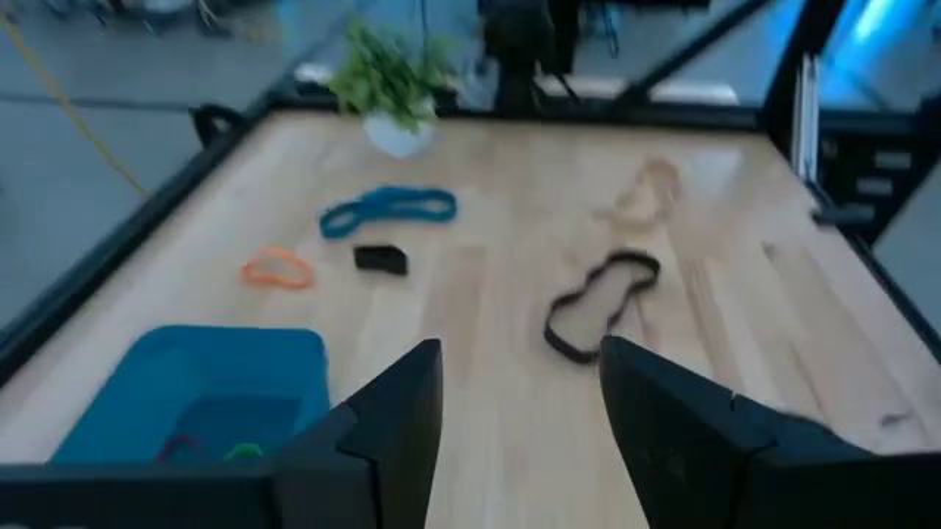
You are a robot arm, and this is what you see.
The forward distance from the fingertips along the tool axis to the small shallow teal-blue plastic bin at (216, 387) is 19.7 centimetres.
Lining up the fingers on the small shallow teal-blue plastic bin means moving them 19.8 centimetres left and 14.3 centimetres down.
